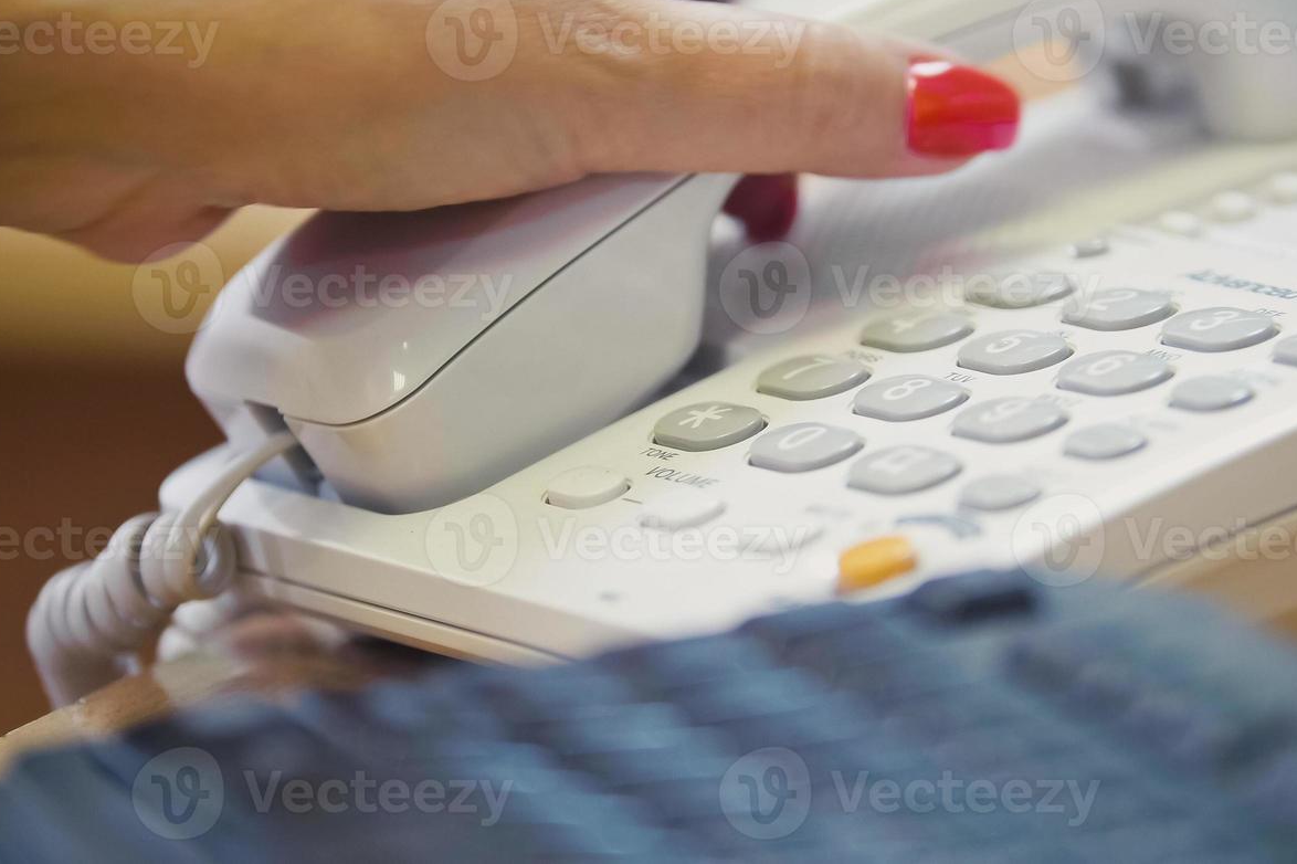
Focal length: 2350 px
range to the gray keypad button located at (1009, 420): 29 centimetres.
